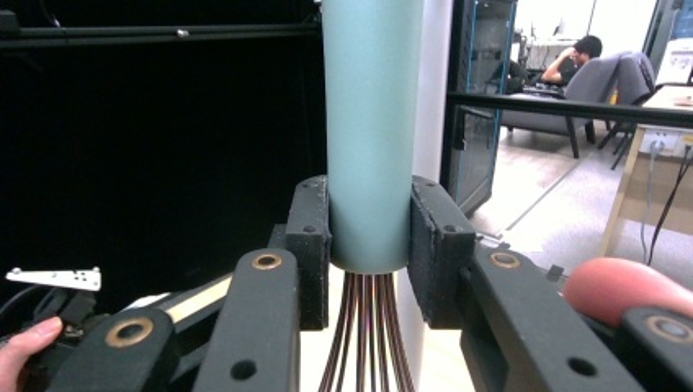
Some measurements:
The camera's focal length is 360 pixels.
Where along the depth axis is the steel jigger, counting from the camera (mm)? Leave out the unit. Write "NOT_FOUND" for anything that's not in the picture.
NOT_FOUND
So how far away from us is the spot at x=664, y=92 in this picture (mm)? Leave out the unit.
1374
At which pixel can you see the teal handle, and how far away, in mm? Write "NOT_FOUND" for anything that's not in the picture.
x=371, y=139, 85 mm
